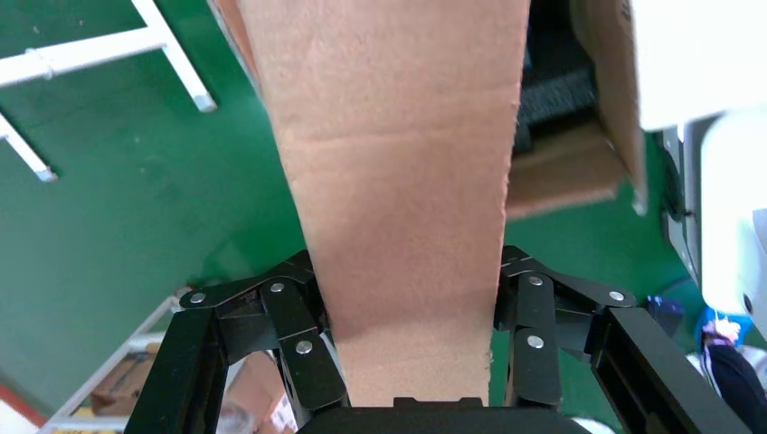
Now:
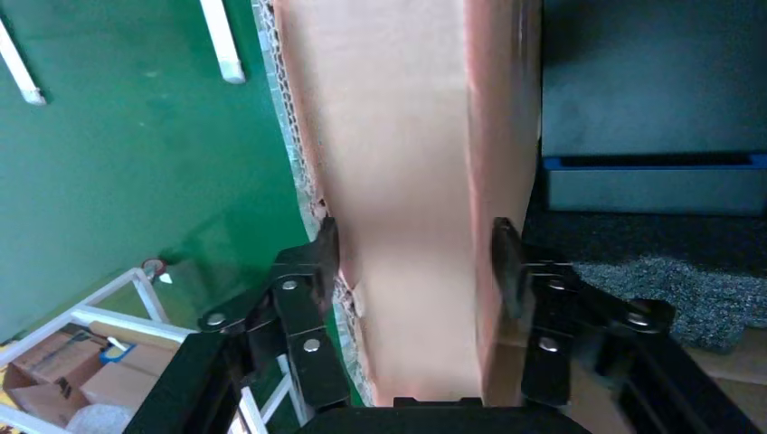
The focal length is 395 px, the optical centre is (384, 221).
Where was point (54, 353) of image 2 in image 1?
[124, 376]
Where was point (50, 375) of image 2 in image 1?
[126, 391]
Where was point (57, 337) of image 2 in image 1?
[123, 365]
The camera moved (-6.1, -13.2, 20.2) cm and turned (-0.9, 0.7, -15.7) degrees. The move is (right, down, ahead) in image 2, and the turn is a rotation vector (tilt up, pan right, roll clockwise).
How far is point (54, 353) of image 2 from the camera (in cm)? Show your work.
Match in image 1: (124, 376)
Lens distortion: small
Corrected for the turn = (124, 376) rotated by (0.9, -0.7, 15.7) degrees = (87, 293)
Shift in y = 293 - 353 = -60 px
Pixels from centre = 293 - 221 = 72 px
Depth = (focal length * move down - pixels from centre * move ahead) / shift = (395 * (-13.2) - 72 * 20.2) / (-60) = (-5214 - 1454.4) / (-60) = -6668.4 / (-60) = 111.1 cm
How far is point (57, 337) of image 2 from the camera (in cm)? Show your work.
Match in image 1: (123, 365)
Lens distortion: small
Corrected for the turn = (123, 365) rotated by (0.9, -0.7, 15.7) degrees = (89, 283)
Shift in y = 283 - 337 = -54 px
Pixels from centre = 283 - 221 = 62 px
Depth = (focal length * move down - pixels from centre * move ahead) / shift = (395 * (-13.2) - 62 * 20.2) / (-54) = (-5214 - 1252.4) / (-54) = -6466.4 / (-54) = 119.7 cm
